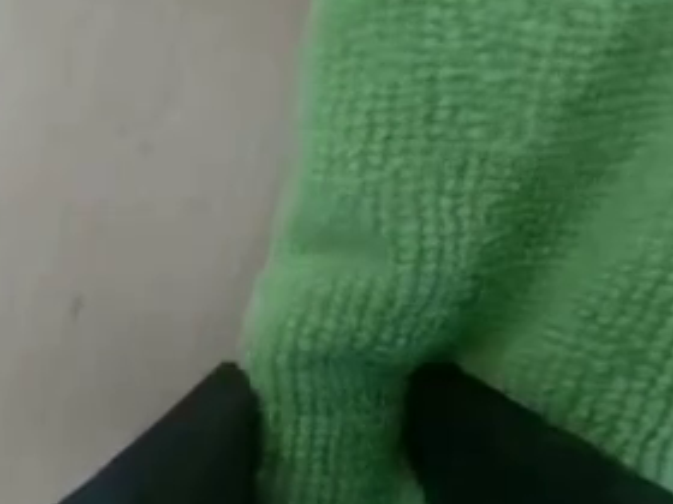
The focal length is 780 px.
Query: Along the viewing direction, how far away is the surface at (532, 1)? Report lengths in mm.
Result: about 92 millimeters
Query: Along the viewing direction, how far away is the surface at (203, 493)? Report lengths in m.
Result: about 0.073 meters
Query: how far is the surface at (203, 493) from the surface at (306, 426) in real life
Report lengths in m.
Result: about 0.020 meters
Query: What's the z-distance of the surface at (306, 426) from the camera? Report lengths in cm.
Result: about 9.0 centimeters
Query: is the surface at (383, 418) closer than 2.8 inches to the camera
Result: no
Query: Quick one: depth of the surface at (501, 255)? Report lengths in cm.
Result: about 9.6 centimeters
